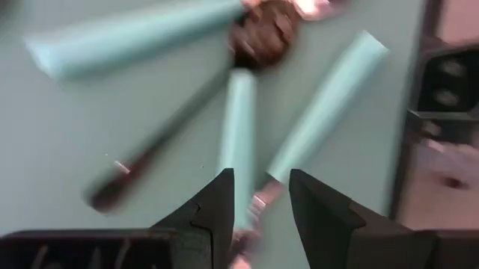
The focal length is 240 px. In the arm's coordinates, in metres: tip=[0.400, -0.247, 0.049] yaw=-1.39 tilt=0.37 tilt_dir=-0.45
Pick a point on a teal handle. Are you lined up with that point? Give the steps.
Teal handle: at (236, 154)
Going straight down, the gripper lands at: (243, 164)
Error right in the image ≈ -0.004 m
Error up in the image ≈ 0.006 m
Image right, in the arm's axes = (cos(yaw), sin(yaw)) = (cos(-1.39), sin(-1.39)) = (0.180, -0.984)
Image up, in the arm's axes = (-sin(yaw), cos(yaw)) = (0.984, 0.180)
Move = error right × image right + error up × image up = -0.004 × (0.180, -0.984) + 0.006 × (0.984, 0.180) = (0.005, 0.005) m
Goal = tip + move = (0.400, -0.247) + (0.005, 0.005) = (0.405, -0.242) m
Distance to move = √(0.005² + 0.005²) = 0.007 m
Lined up (within 0.02 m)? 0.007 < 0.02, so yes
